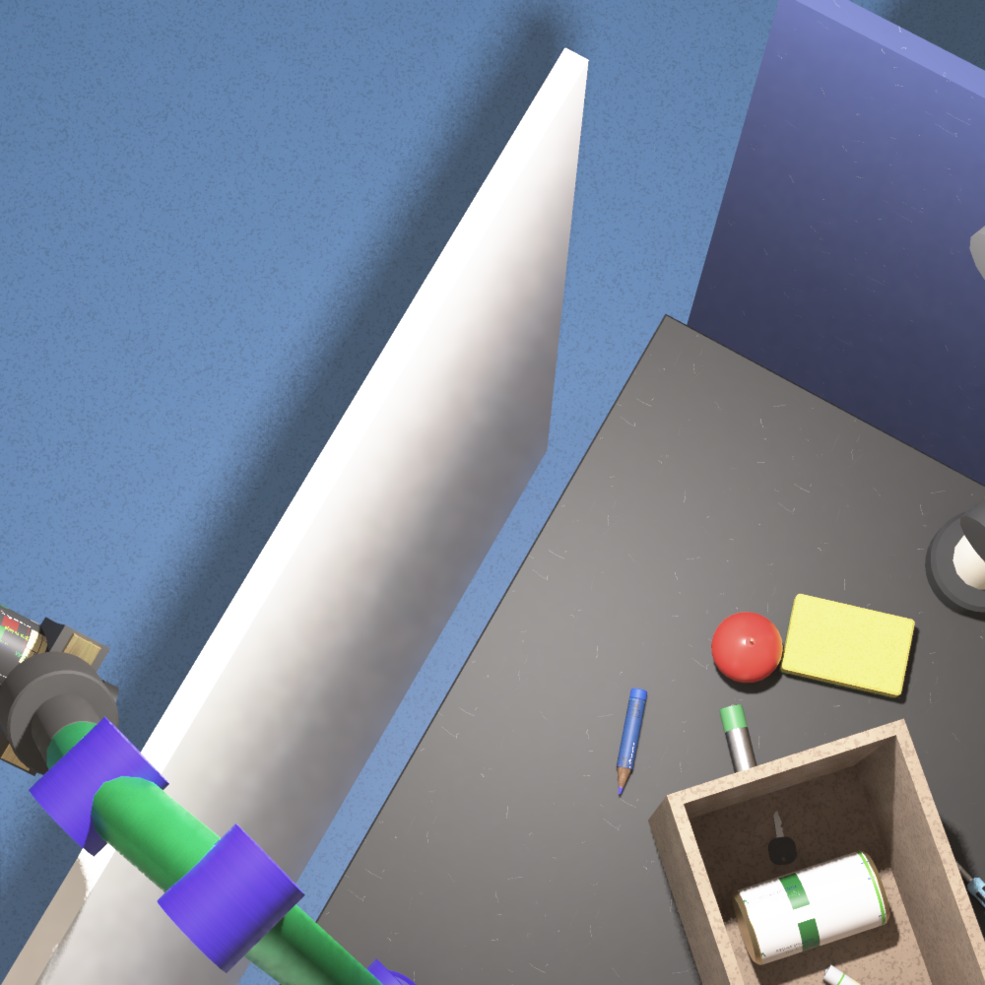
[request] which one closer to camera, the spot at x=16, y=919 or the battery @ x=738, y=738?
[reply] The battery @ x=738, y=738
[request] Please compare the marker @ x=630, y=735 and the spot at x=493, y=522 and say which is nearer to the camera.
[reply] The marker @ x=630, y=735
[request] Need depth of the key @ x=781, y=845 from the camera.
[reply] About 2.05 meters
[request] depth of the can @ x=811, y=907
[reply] About 1.98 meters
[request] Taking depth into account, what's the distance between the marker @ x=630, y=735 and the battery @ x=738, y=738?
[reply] About 0.09 meters
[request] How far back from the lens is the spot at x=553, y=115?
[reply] About 1.75 meters
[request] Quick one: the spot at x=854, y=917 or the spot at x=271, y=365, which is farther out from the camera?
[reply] The spot at x=271, y=365
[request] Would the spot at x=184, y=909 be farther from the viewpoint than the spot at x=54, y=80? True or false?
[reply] False
